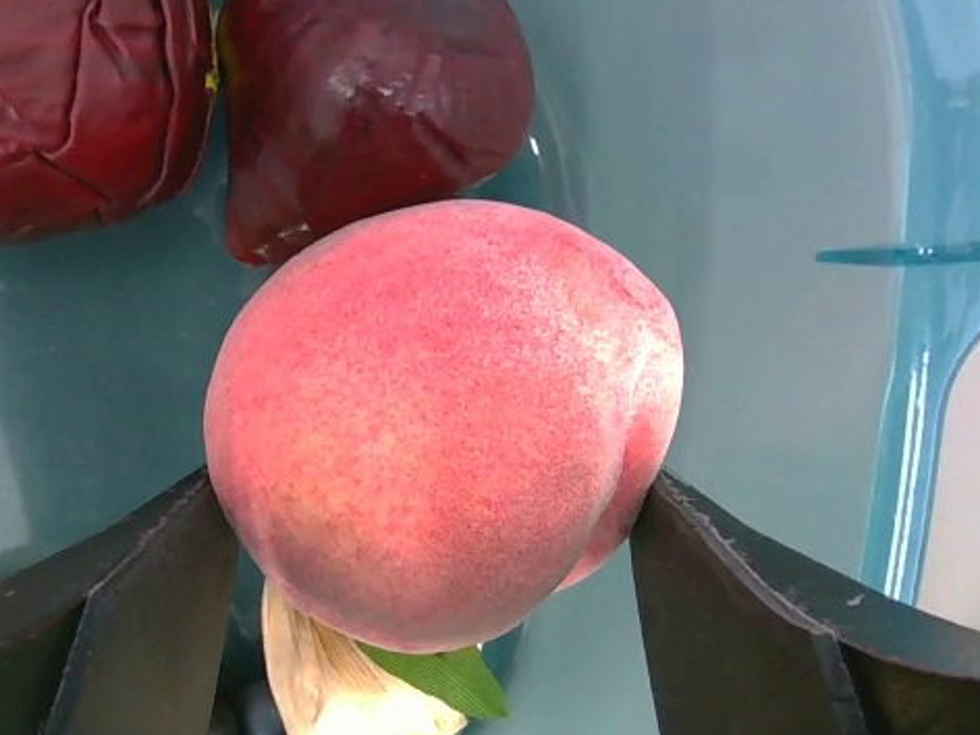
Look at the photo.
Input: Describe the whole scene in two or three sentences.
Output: A pink peach sits between the dark jaws of a gripper, above a teal plastic container. Two dark red, shiny items are near the top left, one of them with a creased surface. Below the peach, something pale and papery and a bit of green leaf are partly hidden.
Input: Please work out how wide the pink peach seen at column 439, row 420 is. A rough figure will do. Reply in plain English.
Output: The span of the pink peach seen at column 439, row 420 from edge to edge is 70 mm.
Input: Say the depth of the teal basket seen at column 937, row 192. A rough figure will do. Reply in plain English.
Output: The teal basket seen at column 937, row 192 has a depth from the camera of 192 mm.
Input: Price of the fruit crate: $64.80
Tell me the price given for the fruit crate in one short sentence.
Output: The fruit crate's price is $64.80.
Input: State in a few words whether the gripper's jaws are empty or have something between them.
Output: Something between them
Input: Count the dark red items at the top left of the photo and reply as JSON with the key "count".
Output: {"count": 2}
